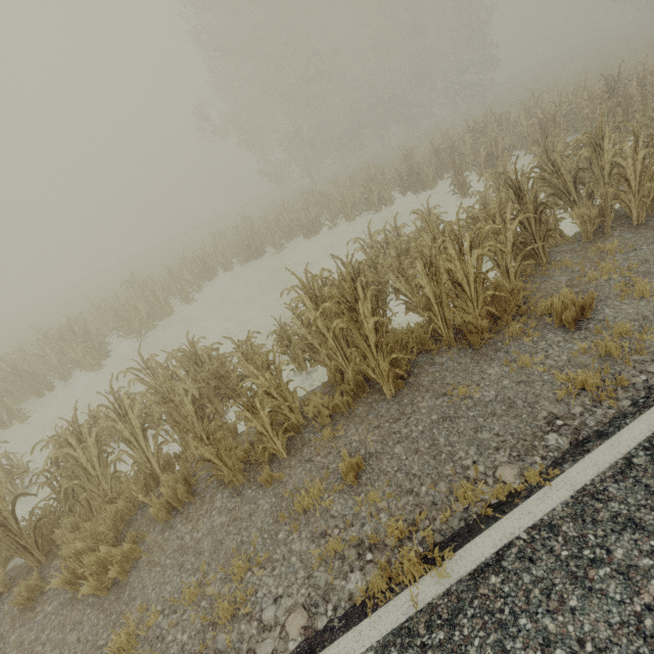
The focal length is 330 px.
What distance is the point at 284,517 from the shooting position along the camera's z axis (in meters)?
3.69

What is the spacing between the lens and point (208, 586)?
11.2 feet

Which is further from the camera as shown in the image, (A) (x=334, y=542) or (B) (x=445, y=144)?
(B) (x=445, y=144)

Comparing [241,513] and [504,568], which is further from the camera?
[241,513]

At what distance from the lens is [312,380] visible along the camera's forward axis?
6.44 m

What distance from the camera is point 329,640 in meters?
2.56

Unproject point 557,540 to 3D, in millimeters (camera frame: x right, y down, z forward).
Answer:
(1752, 1620, 2486)

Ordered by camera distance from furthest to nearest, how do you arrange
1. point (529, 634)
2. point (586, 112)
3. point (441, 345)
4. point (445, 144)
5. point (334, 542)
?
point (445, 144), point (586, 112), point (441, 345), point (334, 542), point (529, 634)

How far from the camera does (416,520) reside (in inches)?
119

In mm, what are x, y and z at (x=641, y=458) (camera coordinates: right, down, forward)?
(2613, 1092, 2719)

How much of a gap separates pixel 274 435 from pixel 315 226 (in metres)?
13.5

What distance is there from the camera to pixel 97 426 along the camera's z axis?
5.48 metres

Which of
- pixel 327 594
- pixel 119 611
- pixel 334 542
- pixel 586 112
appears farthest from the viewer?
pixel 586 112

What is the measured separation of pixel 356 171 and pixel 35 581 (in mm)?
29395

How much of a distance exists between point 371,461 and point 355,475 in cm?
31

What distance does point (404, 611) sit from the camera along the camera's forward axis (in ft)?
8.20

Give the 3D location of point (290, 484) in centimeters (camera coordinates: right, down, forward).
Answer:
(-45, 197, 409)

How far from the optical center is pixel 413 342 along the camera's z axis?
5.03 metres

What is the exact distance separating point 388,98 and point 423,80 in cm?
433

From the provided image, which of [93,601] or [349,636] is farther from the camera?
[93,601]

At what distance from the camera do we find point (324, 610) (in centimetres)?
283
